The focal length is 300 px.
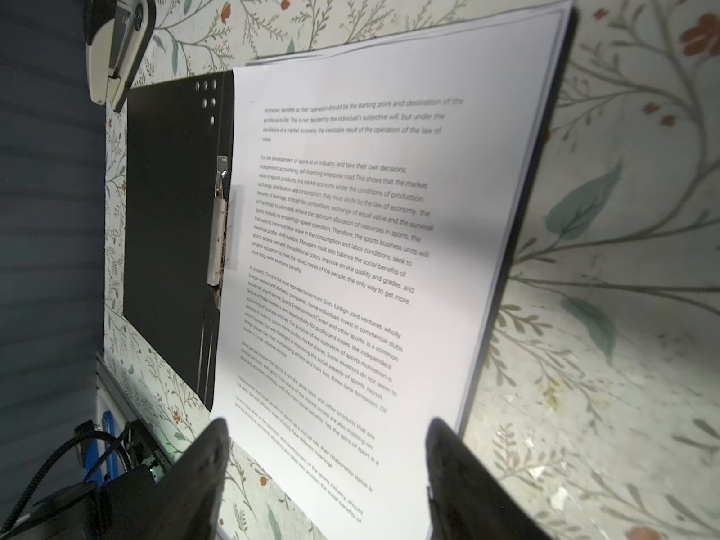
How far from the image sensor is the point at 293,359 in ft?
0.75

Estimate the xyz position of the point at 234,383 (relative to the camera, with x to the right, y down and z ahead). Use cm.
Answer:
(-11.7, 9.7, 26.9)

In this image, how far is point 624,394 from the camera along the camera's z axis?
0.428ft

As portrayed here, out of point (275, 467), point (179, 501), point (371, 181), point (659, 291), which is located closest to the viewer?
point (179, 501)

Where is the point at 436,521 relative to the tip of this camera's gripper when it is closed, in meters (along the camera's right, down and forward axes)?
(0.037, 0.033, 0.015)

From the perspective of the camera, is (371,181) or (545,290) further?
(371,181)

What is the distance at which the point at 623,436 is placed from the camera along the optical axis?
0.13m

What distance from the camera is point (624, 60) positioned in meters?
0.12

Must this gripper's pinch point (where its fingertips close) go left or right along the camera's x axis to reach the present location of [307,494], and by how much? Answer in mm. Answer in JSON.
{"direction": "left", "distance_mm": 30}

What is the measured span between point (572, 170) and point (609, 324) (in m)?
0.06

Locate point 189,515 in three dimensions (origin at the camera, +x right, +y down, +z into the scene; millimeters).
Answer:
(-37, 50, 63)

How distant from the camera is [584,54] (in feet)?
0.42

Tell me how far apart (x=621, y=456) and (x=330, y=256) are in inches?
6.34

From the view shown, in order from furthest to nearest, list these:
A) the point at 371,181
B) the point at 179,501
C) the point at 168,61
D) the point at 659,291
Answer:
the point at 168,61
the point at 371,181
the point at 659,291
the point at 179,501

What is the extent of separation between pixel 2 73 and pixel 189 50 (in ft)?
1.11

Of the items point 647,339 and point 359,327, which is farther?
point 359,327

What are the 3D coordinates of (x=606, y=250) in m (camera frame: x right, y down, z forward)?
(0.096, -0.007, 0.130)

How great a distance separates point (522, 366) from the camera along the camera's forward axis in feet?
0.49

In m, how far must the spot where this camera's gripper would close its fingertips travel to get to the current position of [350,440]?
0.12

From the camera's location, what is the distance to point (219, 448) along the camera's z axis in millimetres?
80

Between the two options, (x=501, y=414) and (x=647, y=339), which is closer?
(x=647, y=339)

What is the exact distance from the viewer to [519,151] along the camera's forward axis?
0.460 ft

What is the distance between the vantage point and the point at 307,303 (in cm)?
21.6

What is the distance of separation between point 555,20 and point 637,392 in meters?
0.14

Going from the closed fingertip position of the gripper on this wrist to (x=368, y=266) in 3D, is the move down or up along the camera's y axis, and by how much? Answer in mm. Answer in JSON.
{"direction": "up", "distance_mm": 51}

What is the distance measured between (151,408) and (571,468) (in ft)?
1.54

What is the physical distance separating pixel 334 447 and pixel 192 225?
0.792 feet
